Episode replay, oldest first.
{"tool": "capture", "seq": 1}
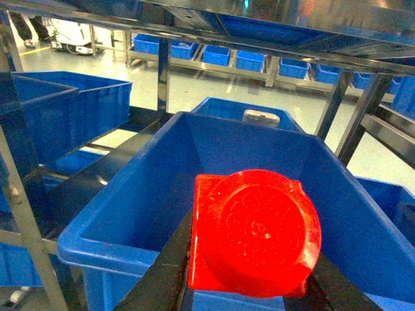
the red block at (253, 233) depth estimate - 0.064 meters
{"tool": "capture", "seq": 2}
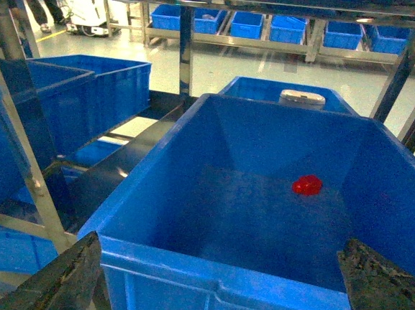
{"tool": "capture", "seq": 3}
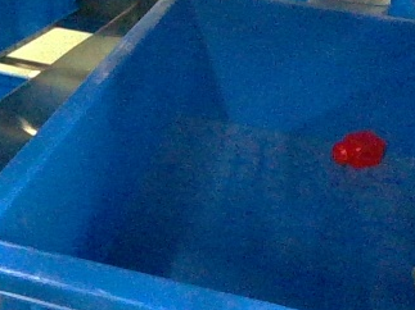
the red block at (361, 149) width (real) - 0.063 meters
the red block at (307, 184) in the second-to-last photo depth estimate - 0.609 meters
